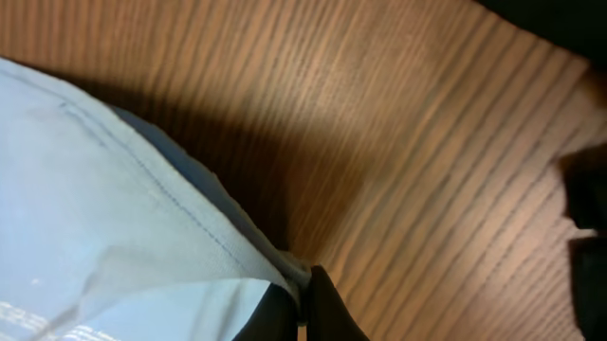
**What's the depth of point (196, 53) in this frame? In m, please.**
0.184

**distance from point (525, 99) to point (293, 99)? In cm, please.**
11.7

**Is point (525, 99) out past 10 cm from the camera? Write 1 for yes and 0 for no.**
1

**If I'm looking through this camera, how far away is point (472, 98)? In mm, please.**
152

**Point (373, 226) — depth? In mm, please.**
184

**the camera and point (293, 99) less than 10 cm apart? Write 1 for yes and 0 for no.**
0

